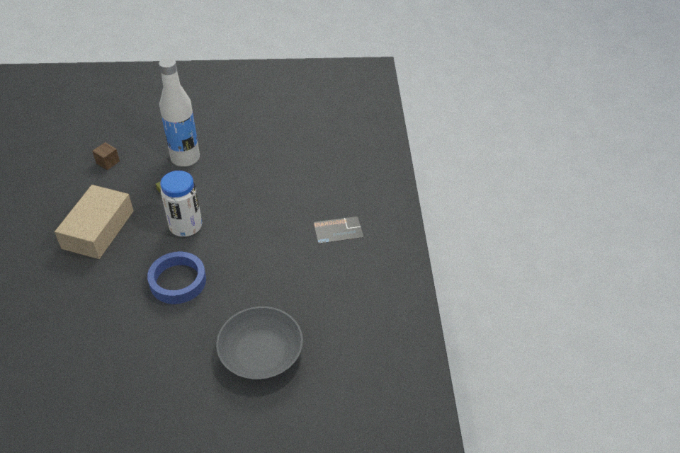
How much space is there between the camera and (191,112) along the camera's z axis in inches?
55.74

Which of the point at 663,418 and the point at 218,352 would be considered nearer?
the point at 218,352

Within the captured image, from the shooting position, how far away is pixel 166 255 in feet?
4.242

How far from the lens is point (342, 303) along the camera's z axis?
49.54 inches

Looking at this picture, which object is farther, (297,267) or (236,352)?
(297,267)

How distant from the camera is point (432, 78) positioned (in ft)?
10.117

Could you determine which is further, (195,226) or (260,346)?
(195,226)

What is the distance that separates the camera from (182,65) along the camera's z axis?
5.648 ft

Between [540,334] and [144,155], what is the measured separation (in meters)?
1.325

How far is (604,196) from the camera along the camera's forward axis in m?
2.621

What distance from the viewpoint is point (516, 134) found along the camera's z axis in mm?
2845

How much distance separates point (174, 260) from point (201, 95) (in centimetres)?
49.8

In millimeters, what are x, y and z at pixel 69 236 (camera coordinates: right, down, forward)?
(-481, 18, 1293)

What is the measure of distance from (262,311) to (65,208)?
0.475 metres

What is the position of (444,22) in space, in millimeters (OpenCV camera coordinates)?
(485, -950, 3383)

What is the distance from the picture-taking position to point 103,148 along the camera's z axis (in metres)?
1.469

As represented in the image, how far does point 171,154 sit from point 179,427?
594mm
